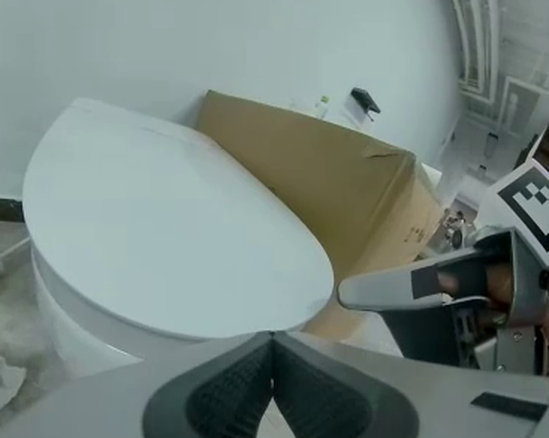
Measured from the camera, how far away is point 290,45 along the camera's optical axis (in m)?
0.89

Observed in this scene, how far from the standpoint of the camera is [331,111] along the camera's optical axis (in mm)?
1271

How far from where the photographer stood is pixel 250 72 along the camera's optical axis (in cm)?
86.4

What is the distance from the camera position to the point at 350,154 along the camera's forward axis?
1.242 ft

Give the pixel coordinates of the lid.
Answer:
[168,232]

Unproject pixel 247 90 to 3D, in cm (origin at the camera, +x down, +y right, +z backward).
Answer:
(-55.9, -11.3, -90.3)

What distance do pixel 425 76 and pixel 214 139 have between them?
7.253 feet

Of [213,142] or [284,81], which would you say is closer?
[213,142]

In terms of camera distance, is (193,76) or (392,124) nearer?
(193,76)

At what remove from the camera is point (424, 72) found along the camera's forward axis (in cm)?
167.2

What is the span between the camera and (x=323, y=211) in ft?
1.34

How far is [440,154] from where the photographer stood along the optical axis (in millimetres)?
3175

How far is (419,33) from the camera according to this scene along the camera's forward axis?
135.7 cm

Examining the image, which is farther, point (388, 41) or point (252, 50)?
point (388, 41)

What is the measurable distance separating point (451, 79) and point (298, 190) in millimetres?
3132

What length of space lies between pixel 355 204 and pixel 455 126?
4.13 metres

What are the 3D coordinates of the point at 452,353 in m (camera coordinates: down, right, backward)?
(0.108, 0.145, -0.141)

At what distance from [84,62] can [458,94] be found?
398.3 centimetres
